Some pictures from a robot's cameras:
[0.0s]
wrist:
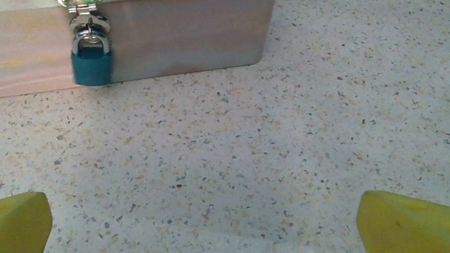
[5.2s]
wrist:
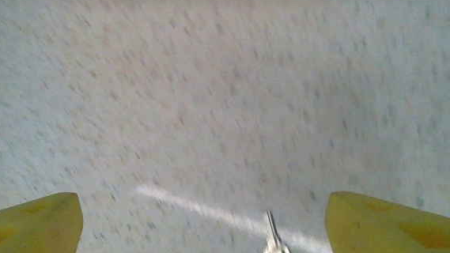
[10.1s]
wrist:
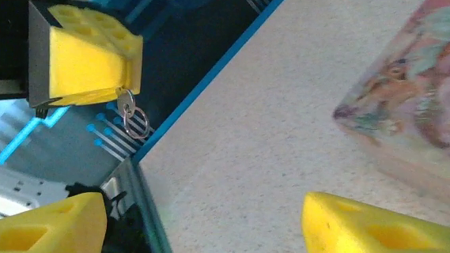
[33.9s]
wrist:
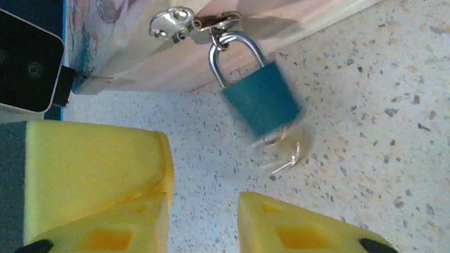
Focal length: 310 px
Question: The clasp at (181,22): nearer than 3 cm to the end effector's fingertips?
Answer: No.

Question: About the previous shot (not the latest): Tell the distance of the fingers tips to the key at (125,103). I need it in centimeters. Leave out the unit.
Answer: 7.7

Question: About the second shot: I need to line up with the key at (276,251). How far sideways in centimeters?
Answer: right by 4.1

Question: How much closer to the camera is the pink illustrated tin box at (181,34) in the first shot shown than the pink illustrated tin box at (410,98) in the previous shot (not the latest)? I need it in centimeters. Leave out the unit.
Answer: 4.8

